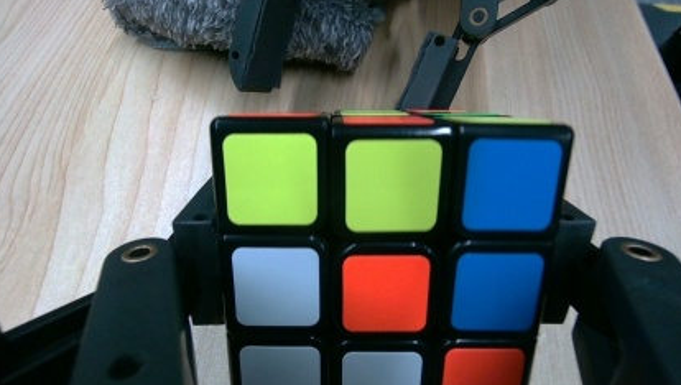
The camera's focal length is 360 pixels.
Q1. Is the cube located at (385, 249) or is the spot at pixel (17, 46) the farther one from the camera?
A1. spot at pixel (17, 46)

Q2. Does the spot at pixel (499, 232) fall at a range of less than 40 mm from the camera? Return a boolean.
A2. False

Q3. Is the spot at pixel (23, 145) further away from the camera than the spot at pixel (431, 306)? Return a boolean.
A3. True

